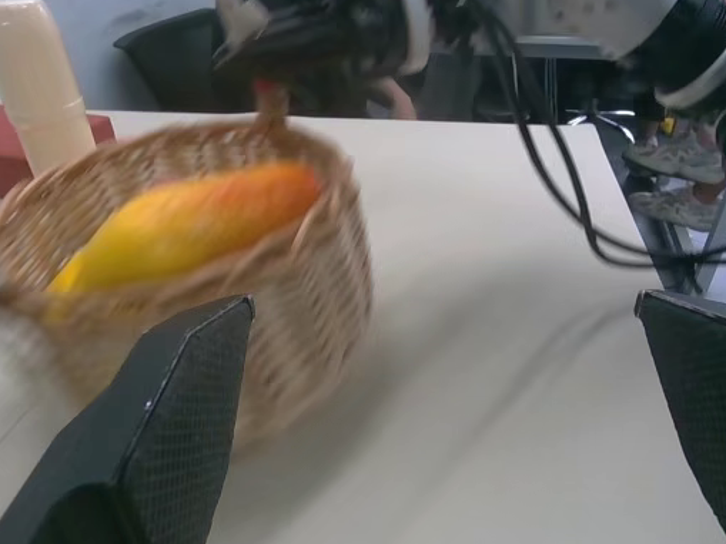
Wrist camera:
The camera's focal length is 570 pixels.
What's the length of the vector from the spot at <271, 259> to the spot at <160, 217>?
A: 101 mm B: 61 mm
B

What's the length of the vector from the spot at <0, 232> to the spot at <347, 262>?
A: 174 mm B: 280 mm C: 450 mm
A

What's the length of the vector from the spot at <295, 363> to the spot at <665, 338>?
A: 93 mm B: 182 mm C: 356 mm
B

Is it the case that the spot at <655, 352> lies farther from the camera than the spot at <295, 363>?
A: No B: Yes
A

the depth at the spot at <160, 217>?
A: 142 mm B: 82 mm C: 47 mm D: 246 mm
D

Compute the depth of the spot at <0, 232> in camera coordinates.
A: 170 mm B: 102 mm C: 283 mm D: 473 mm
C

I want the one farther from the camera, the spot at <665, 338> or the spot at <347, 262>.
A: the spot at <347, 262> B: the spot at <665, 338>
A

